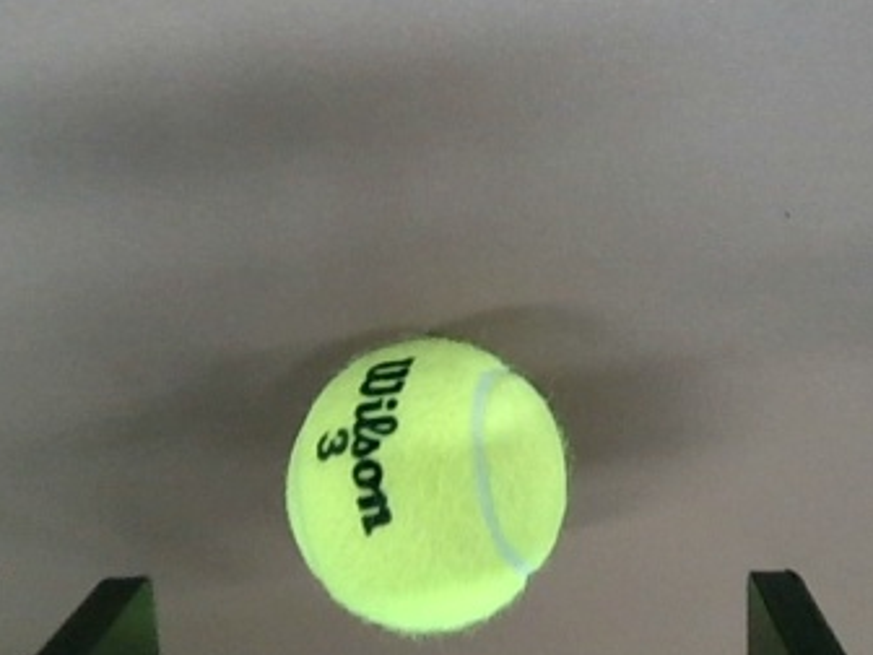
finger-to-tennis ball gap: 58 mm
